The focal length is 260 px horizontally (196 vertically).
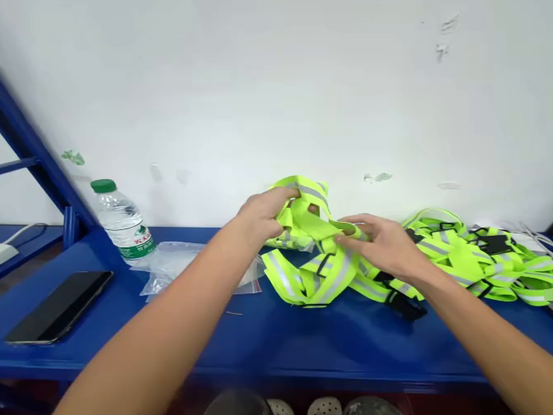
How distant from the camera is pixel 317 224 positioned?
32.8 cm

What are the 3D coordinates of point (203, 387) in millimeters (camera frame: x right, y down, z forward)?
(-172, 560, 570)

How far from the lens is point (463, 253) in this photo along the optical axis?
430mm

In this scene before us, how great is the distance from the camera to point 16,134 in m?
0.51

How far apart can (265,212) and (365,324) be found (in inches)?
14.05

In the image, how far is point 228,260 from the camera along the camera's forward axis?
0.820 ft

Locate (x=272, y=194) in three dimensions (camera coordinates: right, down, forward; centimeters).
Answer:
(-0.4, -2.1, 31.0)

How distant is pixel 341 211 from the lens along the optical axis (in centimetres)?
82.8

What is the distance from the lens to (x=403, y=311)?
379 millimetres

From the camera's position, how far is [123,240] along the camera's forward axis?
45.8 centimetres

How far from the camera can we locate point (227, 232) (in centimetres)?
27.0

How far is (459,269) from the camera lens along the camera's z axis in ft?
1.37

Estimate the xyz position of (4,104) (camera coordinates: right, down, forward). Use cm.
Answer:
(-46.8, -23.4, 47.4)
